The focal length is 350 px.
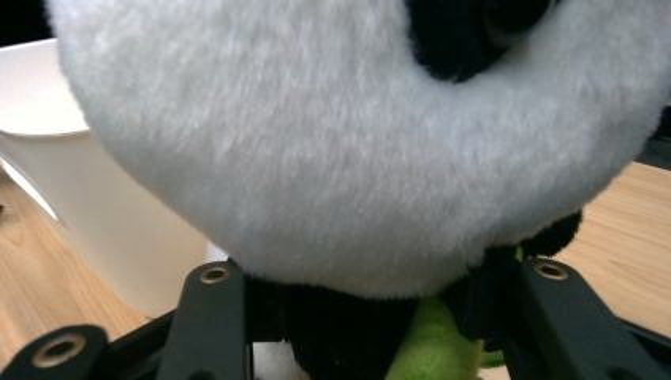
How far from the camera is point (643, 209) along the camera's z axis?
321mm

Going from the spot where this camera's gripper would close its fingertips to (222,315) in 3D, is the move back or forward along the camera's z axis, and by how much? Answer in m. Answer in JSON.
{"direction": "back", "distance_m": 0.054}

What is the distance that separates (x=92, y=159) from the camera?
142mm

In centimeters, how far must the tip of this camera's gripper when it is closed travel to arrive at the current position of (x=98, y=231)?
13.9

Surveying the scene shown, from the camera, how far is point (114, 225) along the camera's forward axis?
0.546 ft

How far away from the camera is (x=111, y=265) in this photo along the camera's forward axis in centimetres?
18.8

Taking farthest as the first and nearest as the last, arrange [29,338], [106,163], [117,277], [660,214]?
[660,214] → [29,338] → [117,277] → [106,163]

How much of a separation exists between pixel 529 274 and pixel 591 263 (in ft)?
0.872

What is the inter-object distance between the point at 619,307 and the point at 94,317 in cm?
36.5

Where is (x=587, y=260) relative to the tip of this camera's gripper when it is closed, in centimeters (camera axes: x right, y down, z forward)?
(19.3, 5.0, 16.0)

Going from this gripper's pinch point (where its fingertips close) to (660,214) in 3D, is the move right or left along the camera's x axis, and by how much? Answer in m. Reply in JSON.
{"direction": "right", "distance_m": 0.291}

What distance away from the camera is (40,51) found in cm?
23.9

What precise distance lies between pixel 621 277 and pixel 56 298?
41.9cm

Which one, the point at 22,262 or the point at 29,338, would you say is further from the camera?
the point at 22,262

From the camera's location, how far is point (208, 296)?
0.208 feet

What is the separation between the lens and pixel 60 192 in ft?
0.502

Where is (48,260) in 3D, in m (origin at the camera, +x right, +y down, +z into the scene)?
(-0.233, 0.057, 0.277)

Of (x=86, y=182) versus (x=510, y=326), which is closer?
(x=510, y=326)

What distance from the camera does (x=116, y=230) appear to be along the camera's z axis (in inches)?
6.62

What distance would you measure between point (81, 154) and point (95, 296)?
0.160 meters

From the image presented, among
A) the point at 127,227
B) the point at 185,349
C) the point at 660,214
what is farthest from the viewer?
the point at 660,214

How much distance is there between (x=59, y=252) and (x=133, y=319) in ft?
0.363

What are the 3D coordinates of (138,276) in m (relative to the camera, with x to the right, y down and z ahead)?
(-0.110, 0.048, 0.191)

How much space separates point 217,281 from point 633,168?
0.468 m

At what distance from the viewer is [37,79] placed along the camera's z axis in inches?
9.54

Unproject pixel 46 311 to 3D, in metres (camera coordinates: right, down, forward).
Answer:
(-0.202, 0.085, 0.239)

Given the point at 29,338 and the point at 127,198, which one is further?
the point at 29,338
